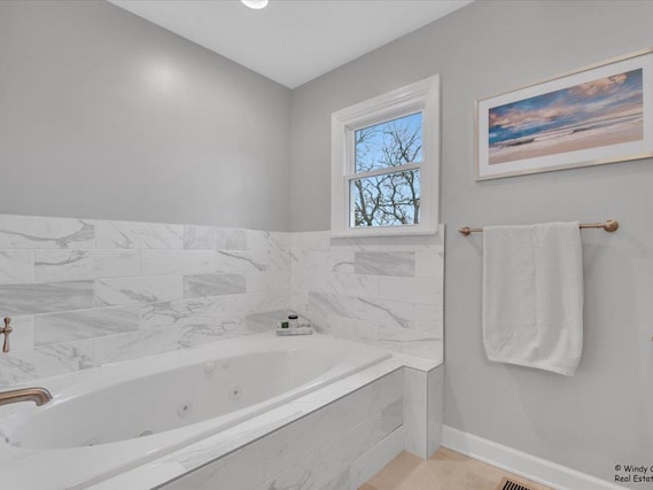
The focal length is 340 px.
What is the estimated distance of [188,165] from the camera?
2.30 m

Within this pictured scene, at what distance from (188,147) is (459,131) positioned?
5.71ft

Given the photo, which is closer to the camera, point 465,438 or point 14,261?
point 14,261

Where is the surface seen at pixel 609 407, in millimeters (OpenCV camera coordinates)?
(1280, 735, 1532)

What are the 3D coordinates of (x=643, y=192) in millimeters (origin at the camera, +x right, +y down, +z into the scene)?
(1365, -228, 1462)

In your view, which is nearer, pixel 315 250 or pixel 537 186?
pixel 537 186

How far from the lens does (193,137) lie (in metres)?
2.33

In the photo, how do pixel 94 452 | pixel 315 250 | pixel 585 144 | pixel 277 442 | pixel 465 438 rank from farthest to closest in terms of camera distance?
1. pixel 315 250
2. pixel 465 438
3. pixel 585 144
4. pixel 277 442
5. pixel 94 452

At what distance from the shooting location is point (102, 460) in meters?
1.05

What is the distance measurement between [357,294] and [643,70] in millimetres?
1896

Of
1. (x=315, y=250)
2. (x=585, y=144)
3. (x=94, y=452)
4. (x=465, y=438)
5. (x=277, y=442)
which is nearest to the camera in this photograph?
(x=94, y=452)

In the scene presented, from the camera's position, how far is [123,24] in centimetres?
202

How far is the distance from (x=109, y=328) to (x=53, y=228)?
1.99 feet

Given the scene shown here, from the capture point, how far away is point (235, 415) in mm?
1333

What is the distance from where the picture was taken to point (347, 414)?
1.61m

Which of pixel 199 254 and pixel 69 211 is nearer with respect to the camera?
pixel 69 211

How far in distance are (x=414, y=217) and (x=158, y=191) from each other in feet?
5.47

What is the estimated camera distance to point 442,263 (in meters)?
2.06

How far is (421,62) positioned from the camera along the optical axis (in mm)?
2186

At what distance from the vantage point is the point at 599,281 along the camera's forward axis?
1560mm

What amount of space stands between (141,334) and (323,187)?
1631mm

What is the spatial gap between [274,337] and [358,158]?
151cm

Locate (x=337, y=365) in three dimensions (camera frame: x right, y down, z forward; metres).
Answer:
(0.07, 0.68, 1.94)
